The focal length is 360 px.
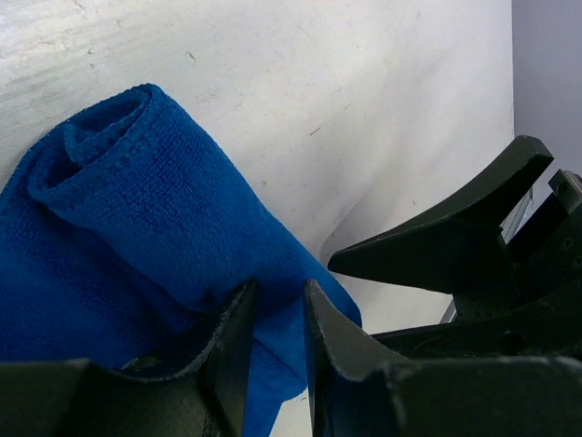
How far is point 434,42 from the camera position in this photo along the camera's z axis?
0.988 ft

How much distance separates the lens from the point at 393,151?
0.274m

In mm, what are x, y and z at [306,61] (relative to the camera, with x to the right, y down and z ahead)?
(9, -85, 196)

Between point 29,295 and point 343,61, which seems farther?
point 343,61

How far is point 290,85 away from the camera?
190 millimetres

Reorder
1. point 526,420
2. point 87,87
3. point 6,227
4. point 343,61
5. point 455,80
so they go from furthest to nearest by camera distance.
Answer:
point 455,80 > point 343,61 > point 87,87 > point 6,227 > point 526,420

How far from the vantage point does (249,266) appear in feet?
0.439

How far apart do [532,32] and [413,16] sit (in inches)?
12.90

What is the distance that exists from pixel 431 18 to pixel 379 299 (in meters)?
0.231

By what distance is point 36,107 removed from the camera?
11.4cm

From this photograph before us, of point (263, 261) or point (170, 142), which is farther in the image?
point (263, 261)

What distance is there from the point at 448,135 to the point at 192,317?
0.306 metres

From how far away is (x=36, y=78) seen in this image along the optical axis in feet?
0.371

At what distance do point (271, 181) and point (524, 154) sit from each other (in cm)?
12.1

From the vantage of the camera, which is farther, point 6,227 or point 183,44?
point 183,44

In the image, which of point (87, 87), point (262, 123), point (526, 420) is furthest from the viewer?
point (262, 123)

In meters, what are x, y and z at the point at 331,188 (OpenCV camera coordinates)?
(0.025, -0.018, 0.225)

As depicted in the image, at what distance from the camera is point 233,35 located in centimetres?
16.2

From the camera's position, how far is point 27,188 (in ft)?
0.327

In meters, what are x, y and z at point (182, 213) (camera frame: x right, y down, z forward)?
(-0.032, -0.001, 0.107)

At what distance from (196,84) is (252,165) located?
0.045 metres

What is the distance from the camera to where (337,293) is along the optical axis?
0.172m

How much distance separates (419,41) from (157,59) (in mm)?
223
